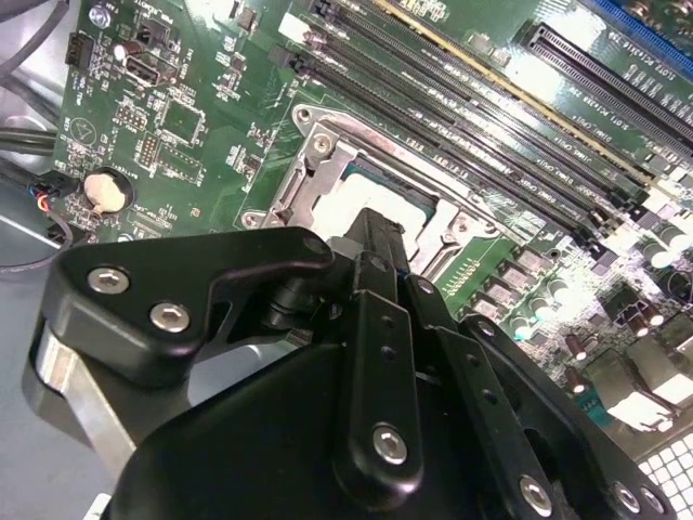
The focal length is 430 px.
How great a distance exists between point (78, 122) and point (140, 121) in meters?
0.031

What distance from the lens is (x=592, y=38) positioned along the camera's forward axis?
152mm

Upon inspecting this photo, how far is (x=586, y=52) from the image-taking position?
0.149 metres

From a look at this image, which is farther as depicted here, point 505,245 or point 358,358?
point 505,245

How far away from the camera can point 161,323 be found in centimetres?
6.8

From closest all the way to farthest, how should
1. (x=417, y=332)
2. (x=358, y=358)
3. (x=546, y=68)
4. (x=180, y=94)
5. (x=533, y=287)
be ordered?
(x=358, y=358)
(x=417, y=332)
(x=546, y=68)
(x=180, y=94)
(x=533, y=287)

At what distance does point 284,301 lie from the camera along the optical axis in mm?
106

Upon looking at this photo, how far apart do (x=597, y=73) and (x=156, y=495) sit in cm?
17.4

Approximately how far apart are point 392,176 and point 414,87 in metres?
0.036

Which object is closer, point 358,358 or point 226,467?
point 226,467

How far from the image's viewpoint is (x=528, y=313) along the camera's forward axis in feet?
0.693

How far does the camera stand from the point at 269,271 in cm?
9.6

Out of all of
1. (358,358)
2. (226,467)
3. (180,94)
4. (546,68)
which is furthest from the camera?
(180,94)

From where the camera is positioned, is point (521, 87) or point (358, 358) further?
point (521, 87)

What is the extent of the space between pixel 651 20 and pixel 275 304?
0.474ft

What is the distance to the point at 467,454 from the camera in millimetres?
75

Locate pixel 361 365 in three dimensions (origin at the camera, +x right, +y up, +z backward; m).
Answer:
(0.003, -0.019, -0.076)

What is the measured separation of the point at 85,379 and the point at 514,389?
0.299ft

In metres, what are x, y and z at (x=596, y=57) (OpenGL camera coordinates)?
(0.092, 0.073, -0.155)

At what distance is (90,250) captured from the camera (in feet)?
0.244

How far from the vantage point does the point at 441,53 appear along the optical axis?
15.9 centimetres

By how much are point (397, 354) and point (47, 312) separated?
0.061m

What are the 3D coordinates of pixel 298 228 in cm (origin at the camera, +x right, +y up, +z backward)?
(-1.2, 0.8, -11.5)
